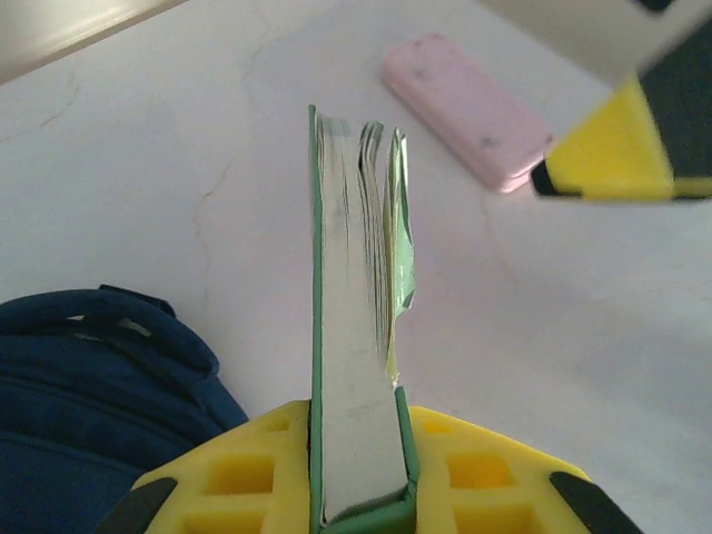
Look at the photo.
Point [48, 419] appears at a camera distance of 9.0 in.
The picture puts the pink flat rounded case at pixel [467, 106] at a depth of 17.4 in.
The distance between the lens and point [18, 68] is 17.0 in.
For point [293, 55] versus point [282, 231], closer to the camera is point [282, 231].
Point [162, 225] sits 14.6 in from the camera.
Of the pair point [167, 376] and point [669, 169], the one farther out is point [167, 376].
